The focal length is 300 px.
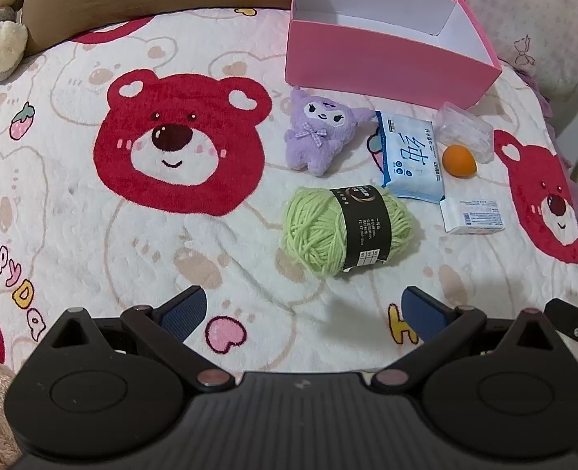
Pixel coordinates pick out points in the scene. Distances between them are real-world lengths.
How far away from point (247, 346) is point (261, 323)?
2.4 centimetres

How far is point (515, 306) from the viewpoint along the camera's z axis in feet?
0.91

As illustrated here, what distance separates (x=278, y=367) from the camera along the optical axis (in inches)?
9.69

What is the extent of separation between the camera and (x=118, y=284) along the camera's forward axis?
0.25 m

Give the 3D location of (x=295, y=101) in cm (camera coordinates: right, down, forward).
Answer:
(0.6, -15.4, 33.0)

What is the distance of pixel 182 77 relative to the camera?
0.33 metres

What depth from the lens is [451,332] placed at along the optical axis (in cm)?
7.6

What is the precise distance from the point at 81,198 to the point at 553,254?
0.60m

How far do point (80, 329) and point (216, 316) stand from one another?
7.14 inches

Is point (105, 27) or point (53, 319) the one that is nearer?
point (53, 319)

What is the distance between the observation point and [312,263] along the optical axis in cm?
25.5

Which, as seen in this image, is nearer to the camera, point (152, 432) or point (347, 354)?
point (152, 432)

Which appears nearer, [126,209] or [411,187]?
[126,209]

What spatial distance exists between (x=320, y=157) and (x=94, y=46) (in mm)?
403

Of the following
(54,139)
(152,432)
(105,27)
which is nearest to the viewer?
(152,432)

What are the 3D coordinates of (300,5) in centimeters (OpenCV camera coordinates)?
(1.5, -37.1, 39.4)

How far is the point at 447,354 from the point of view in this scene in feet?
0.22

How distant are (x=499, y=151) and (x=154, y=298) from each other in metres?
0.47

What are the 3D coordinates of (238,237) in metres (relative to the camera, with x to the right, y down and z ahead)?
(-0.047, 0.002, 0.280)

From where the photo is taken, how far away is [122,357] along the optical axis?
0.208 feet

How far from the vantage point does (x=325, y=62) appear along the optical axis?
12.19 inches

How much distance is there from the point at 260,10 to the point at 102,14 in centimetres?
25.8

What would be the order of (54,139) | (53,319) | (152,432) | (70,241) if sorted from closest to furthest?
(152,432) < (53,319) < (70,241) < (54,139)
